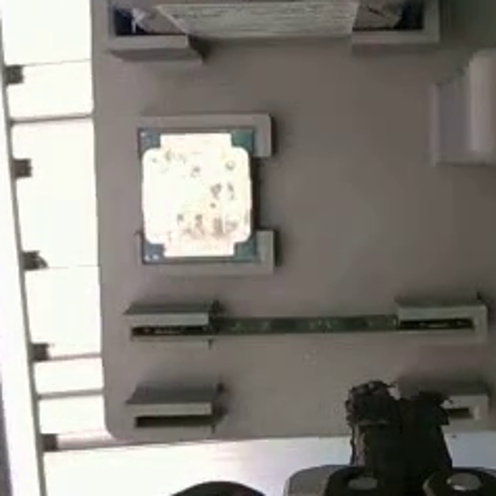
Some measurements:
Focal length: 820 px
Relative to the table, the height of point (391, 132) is 0cm.
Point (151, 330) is 2cm above the table.
